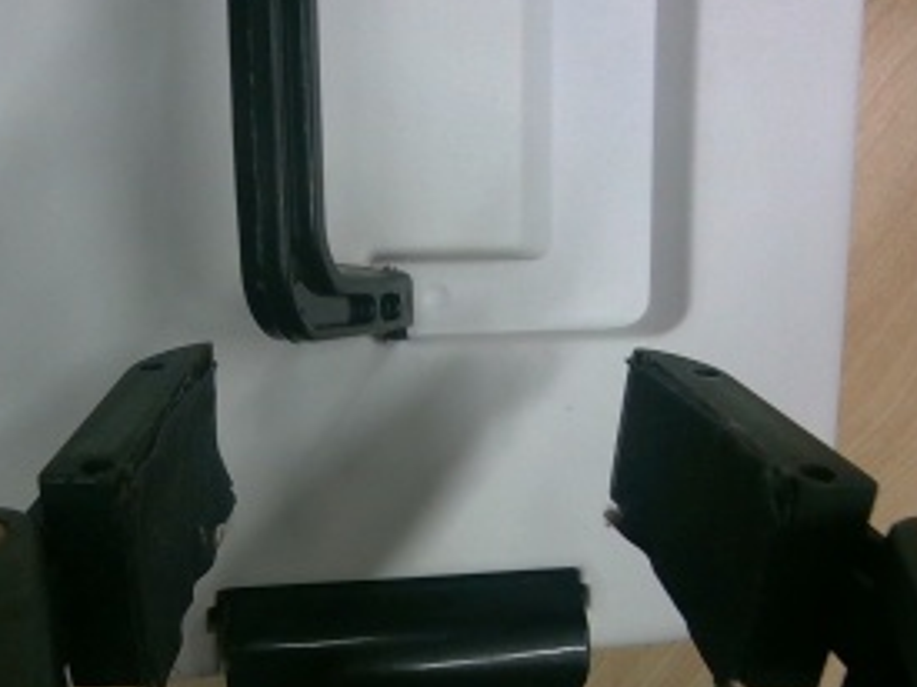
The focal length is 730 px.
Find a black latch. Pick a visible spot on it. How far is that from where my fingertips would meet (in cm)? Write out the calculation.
Where the fingertips would meet: pixel (415, 425), depth ~ 11.4 cm
Black latch: pixel (398, 661), depth ~ 13.4 cm
Forward = object depth - fingertip depth = 13.4 - 11.4 = 2.0 cm
Right of the fingertips ~ -0.1 cm
Down from the fingertips ~ 4.5 cm
Distance = sqrt(forward**2 + right**2 + down**2) = sqrt(2.0**2 + (-0.1)**2 + 4.5**2) = 4.9 cm
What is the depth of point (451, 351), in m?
0.137
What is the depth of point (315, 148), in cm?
8.9
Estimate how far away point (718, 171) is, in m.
0.135
